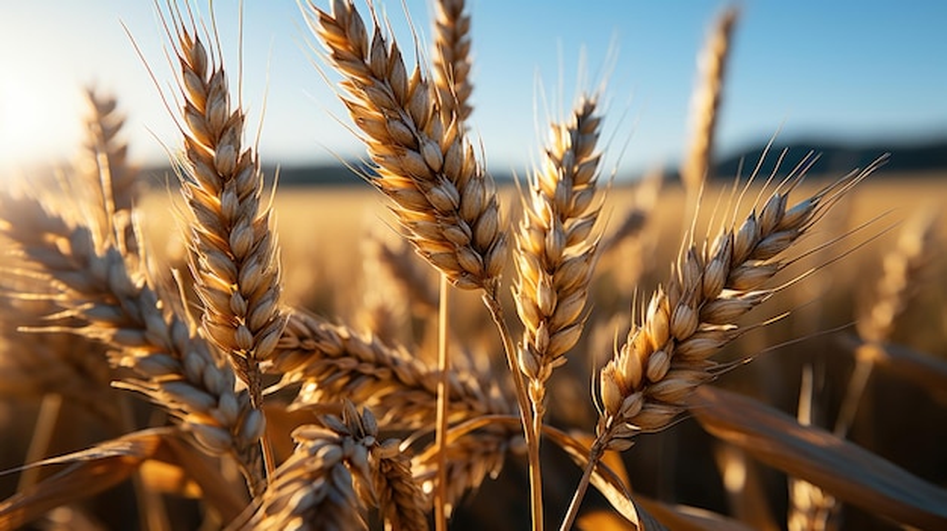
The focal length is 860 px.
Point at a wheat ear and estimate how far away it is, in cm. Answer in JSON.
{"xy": [226, 217], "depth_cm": 20.1}
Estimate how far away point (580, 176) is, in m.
0.223
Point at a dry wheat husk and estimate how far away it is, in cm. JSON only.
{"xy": [558, 245], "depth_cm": 20.9}
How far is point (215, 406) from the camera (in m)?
0.216
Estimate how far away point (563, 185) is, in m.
0.218
